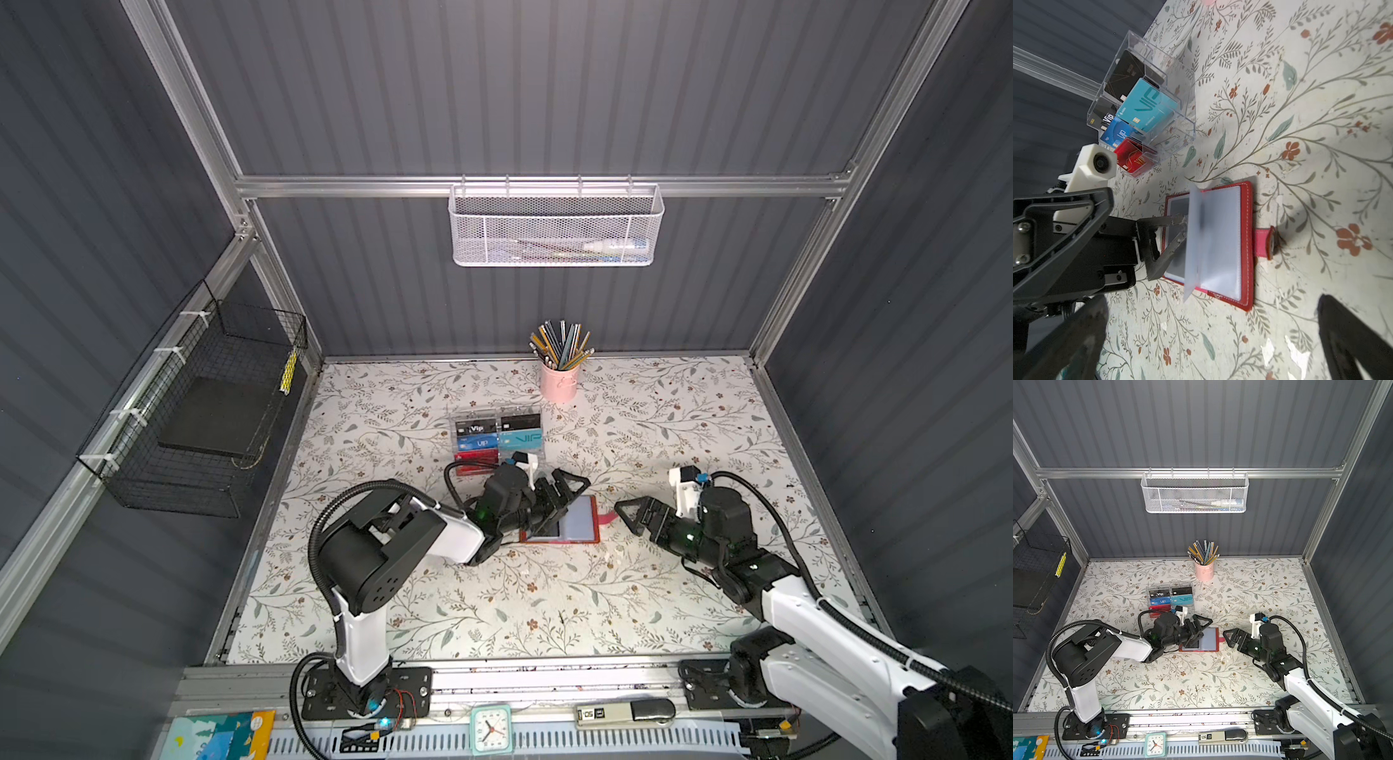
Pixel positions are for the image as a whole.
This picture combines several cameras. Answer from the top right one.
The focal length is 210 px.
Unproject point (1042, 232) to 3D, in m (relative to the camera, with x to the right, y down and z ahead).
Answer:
(-0.112, 0.028, 0.156)

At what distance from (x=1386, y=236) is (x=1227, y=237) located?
4.79 inches

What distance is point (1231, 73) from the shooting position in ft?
0.809

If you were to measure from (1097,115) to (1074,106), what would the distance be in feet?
1.684

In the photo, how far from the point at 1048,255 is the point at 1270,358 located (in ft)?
0.558

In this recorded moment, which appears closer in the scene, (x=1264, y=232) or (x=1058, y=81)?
(x=1264, y=232)

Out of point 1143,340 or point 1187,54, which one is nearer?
point 1143,340

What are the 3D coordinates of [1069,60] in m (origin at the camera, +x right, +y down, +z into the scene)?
(-0.420, -0.384, 0.688)

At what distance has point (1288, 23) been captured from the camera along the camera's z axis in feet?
0.629

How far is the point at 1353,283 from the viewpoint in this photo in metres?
0.126

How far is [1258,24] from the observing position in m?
0.222

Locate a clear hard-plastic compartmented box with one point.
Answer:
[1184, 99]

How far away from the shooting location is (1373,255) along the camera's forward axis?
120mm

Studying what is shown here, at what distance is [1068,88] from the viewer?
750 mm

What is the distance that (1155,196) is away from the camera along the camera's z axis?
0.355m

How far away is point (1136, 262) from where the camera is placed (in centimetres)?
24.3

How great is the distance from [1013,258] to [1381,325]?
0.221 meters

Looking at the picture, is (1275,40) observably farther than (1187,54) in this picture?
No
